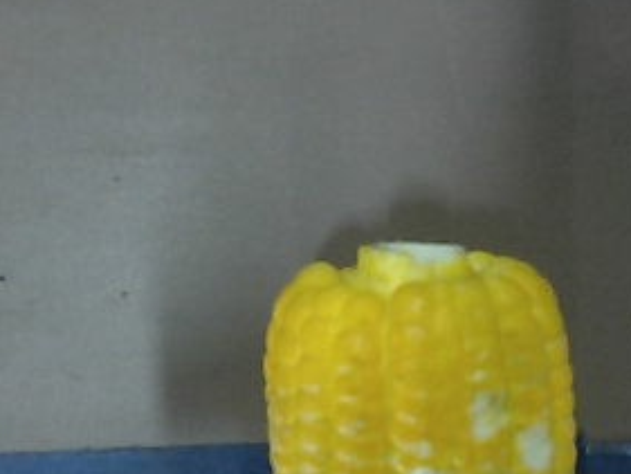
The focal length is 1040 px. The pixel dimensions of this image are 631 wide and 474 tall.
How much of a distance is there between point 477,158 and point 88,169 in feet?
0.239

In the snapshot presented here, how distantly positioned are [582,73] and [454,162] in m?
0.029

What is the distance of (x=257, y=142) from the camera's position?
19.7cm

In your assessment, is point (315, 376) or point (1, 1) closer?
point (315, 376)

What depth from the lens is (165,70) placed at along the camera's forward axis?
0.196 meters

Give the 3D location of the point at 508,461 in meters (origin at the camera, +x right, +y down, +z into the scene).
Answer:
(0.030, 0.035, 0.160)

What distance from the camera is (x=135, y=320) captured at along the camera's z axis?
202 mm

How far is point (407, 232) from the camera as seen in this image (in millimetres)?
197

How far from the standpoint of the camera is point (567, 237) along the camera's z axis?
7.71 inches

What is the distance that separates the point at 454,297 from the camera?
0.162 metres

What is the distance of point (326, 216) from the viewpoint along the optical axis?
0.198 meters

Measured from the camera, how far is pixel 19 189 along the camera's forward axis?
0.200 meters

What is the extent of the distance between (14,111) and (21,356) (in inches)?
1.84

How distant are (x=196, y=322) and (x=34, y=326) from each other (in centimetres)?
3.1

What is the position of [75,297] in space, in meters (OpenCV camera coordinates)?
(-0.046, 0.012, 0.202)

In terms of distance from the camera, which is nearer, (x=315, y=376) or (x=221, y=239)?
(x=315, y=376)

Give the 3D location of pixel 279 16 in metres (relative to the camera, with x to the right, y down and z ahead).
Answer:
(-0.007, -0.040, 0.193)

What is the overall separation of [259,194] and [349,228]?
0.018 meters

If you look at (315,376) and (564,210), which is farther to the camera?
(564,210)

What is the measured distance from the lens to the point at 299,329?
0.553 ft

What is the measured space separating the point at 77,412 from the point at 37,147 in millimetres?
52
